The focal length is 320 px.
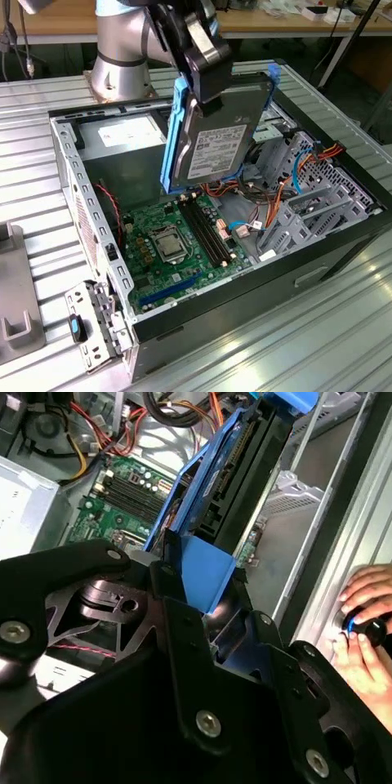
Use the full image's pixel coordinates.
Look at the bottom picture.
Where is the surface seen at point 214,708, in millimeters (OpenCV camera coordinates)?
(4, 25, 69)

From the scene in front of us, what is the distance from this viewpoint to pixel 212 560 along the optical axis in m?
0.134

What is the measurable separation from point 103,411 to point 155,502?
0.133 metres

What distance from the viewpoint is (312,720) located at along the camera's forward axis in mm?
82

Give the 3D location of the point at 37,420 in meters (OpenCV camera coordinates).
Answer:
(-0.200, -0.213, 0.392)

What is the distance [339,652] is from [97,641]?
1.324ft

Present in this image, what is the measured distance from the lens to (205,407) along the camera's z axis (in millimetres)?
400

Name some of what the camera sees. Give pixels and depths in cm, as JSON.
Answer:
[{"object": "blue carrier", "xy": [218, 481], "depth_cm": 14.4}]

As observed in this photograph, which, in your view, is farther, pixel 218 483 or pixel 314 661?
pixel 218 483

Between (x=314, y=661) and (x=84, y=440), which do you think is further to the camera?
(x=84, y=440)

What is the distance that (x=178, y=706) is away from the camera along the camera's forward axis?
0.211 ft

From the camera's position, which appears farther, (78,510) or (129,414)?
(78,510)

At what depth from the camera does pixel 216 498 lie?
0.469ft

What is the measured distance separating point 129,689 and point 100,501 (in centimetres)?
38.5

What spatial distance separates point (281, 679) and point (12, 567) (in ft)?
0.251

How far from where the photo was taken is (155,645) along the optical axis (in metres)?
0.089

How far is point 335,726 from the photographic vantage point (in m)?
0.101

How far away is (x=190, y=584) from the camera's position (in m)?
0.128
